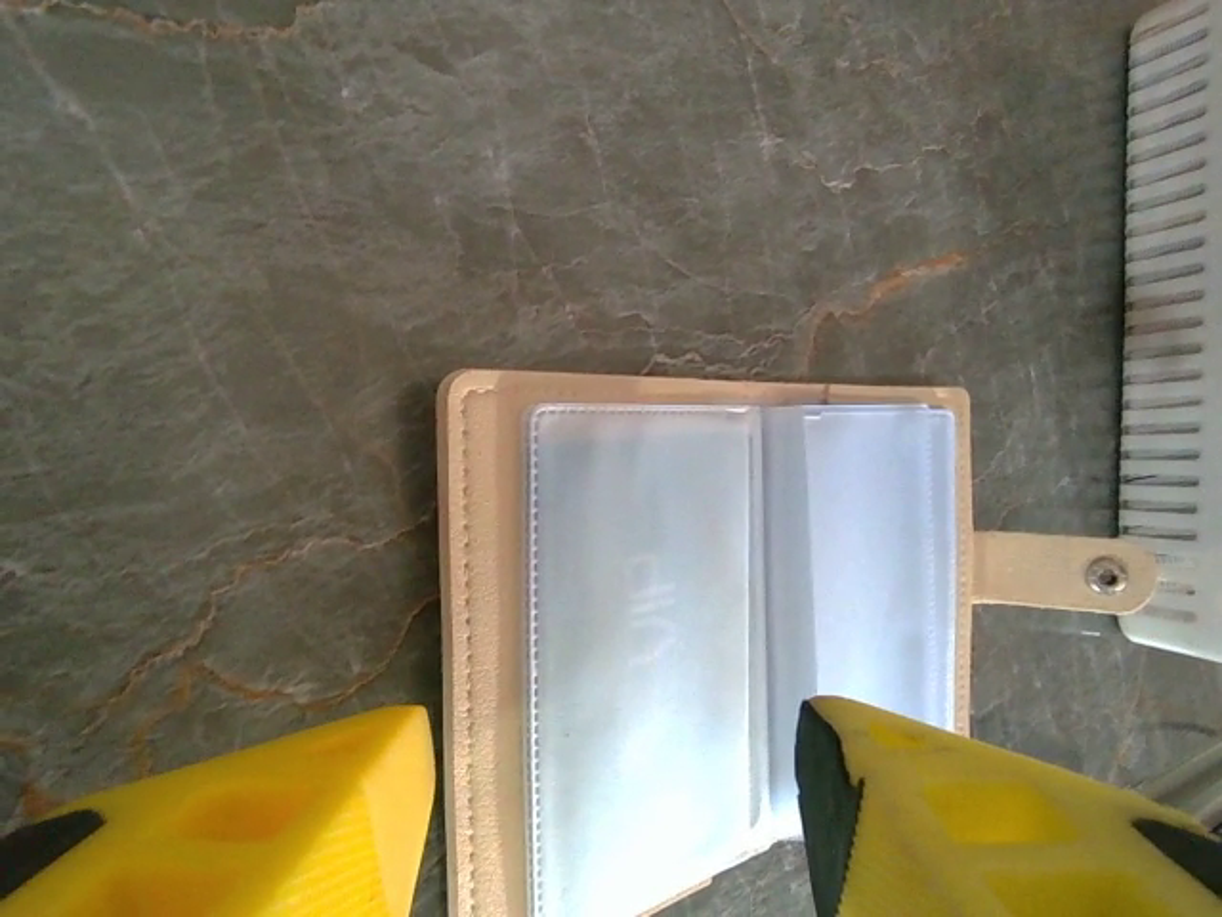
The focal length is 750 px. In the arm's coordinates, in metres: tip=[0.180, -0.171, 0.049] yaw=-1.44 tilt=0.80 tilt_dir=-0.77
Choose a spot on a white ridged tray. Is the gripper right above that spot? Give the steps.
White ridged tray: at (1169, 287)
Spot straight below the gripper: (479, 680)
Offset right in the image ≈ 0.278 m
Offset up in the image ≈ 0.098 m
Image right, in the arm's axes = (cos(yaw), sin(yaw)) = (cos(-1.44), sin(-1.44)) = (0.130, -0.991)
Image up, in the arm's axes = (-sin(yaw), cos(yaw)) = (0.991, 0.130)
Move = offset right × image right + offset up × image up = 0.278 × (0.130, -0.991) + 0.098 × (0.991, 0.130) = (0.133, -0.263) m
Target = tip + move = (0.180, -0.171) + (0.133, -0.263) = (0.313, -0.434) m
Length of the move = √(0.133² + (-0.263)²) = 0.295 m
Lined up (within 0.02 m)? 0.295 ≥ 0.02, so no
